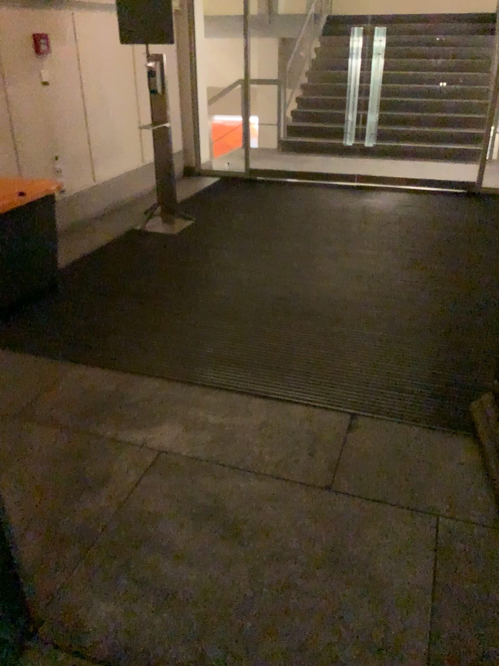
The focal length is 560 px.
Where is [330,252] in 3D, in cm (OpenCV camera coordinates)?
(62, -56, 423)

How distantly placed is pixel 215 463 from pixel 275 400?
0.48 meters

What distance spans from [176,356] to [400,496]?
4.42 ft

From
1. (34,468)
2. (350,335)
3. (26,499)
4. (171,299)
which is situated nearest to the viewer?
(26,499)

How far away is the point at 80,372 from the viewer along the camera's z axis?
8.93ft

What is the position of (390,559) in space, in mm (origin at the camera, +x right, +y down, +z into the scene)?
(437, 720, 1720)

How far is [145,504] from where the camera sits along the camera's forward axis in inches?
75.8

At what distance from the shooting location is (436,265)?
397 cm

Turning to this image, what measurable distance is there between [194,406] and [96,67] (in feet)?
11.9

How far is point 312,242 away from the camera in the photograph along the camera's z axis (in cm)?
445

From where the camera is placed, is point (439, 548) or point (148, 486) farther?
point (148, 486)

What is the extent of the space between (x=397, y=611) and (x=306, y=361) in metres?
1.39

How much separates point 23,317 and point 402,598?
2.57 meters

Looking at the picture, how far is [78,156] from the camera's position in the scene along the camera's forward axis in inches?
187

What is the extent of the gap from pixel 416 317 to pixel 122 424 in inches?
71.2

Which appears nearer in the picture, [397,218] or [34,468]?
[34,468]

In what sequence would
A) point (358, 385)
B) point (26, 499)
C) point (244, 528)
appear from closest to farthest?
point (244, 528) < point (26, 499) < point (358, 385)

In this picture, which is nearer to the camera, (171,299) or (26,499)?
(26,499)

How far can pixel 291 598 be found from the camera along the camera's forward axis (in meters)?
1.60

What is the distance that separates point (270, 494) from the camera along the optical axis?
1.97 metres

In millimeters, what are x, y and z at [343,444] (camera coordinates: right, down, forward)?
(376, 473, 2213)

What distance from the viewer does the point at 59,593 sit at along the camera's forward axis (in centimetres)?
162

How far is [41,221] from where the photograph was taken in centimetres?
323
